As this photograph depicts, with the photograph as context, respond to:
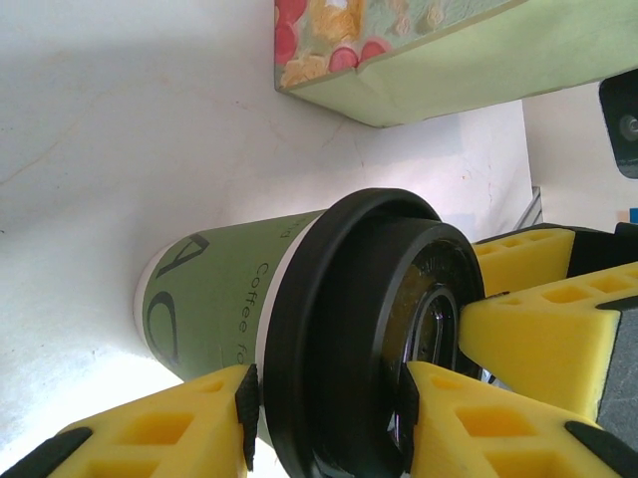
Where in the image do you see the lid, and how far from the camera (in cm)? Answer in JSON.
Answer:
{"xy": [327, 418], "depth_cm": 8.2}

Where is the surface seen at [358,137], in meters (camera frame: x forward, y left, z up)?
(0.277, -0.027, 0.071)

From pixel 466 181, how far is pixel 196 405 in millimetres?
409

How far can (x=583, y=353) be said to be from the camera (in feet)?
0.33

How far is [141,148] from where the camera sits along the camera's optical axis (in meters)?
0.16

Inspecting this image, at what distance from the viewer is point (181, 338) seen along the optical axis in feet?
0.41

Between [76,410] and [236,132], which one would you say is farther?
[236,132]

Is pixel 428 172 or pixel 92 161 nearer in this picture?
pixel 92 161

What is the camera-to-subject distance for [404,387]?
85 mm

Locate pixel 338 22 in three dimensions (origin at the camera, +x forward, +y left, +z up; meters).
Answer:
(0.190, -0.009, 0.105)

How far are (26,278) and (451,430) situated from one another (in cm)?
14.3

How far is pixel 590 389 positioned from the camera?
0.10 metres

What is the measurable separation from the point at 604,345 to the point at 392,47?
0.14 meters

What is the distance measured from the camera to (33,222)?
13.6 cm

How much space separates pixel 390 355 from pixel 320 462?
0.092ft

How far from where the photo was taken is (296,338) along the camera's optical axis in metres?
0.08

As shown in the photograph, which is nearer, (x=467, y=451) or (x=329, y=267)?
(x=467, y=451)

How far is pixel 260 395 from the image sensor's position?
3.64 inches
